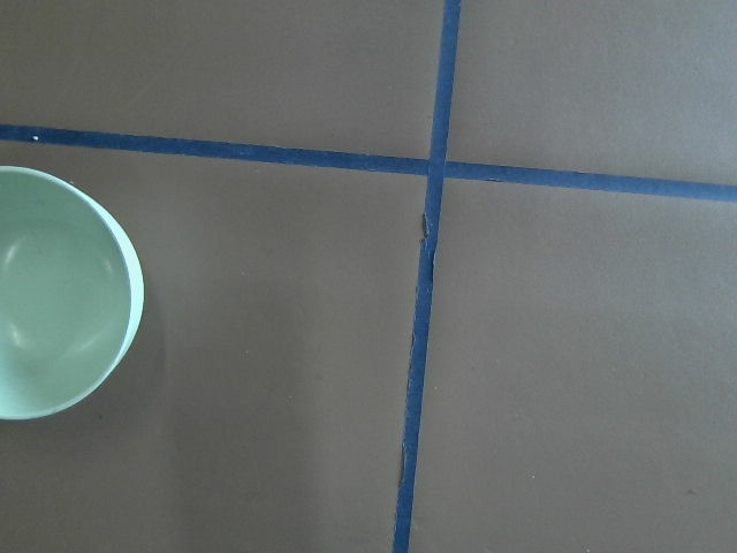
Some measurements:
(1) What is the depth value of pixel [720, 61] (millimeters)? Leave out the unit.
Solution: 327
(2) What distance separates pixel [160, 38] from the camera (millimeters)? Leave out the unit.
Solution: 327
(3) Please report the distance between the lens and pixel [127, 65]. Measure in millimeters. Leave out the unit.
Solution: 328
(4) I want to know how far pixel [142, 133] is from the camera. Measure in millimeters. Leave out the unit.
Solution: 330
(5) Pixel [228, 93] is how far from the camera (millimeters)? Leave out the unit.
Solution: 328
(6) Give me the range from the camera to pixel [23, 157]. Measure in millimeters. Leave out the unit.
Solution: 332
(7) Tell me the distance from the viewpoint to pixel [319, 311]. Measure in millimeters. Leave out the unit.
Solution: 336
(8) What's the straight distance from pixel [160, 38] over to pixel [319, 311] (millimeters)? Leave out the unit.
Solution: 194
